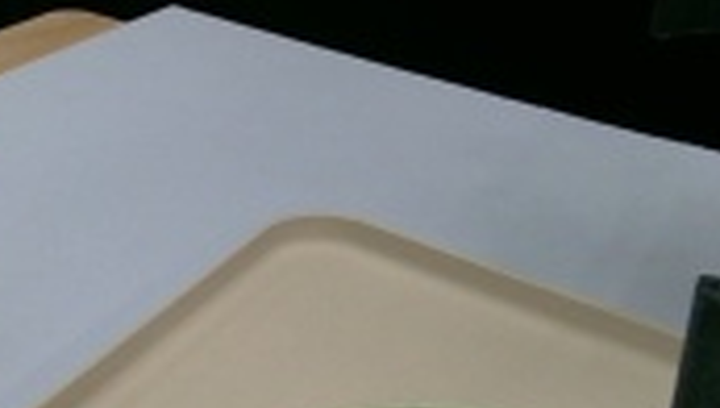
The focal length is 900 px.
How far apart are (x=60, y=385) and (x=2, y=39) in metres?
0.406

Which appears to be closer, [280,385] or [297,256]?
[280,385]

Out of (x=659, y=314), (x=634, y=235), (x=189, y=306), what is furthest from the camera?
(x=634, y=235)

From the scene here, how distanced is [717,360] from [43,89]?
0.466 meters

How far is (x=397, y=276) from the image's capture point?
38.4 cm

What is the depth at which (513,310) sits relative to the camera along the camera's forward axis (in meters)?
0.375

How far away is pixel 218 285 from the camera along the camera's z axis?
349mm

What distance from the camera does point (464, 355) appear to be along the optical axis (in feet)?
1.131

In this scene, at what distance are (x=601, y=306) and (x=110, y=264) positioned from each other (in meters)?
0.191

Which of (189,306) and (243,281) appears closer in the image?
(189,306)

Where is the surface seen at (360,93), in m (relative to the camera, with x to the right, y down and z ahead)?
(-0.003, -0.065, 0.556)

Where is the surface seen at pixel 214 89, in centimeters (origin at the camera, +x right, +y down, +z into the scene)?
(-8.7, -6.8, 53.4)

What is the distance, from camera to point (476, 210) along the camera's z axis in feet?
1.467

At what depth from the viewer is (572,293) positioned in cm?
37.2

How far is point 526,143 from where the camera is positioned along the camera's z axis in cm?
52.1

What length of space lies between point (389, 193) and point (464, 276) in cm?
8.3

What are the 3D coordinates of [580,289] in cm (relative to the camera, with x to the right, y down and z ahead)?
(8.7, 3.6, 39.8)

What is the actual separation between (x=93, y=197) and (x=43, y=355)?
0.380 feet

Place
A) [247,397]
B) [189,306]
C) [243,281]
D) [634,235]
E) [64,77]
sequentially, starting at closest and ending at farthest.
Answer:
1. [247,397]
2. [189,306]
3. [243,281]
4. [634,235]
5. [64,77]

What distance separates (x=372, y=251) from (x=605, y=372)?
101 mm

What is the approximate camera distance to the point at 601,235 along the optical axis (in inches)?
17.38

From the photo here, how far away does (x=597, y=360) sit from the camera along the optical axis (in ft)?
1.167

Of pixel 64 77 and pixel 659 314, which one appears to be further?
pixel 64 77
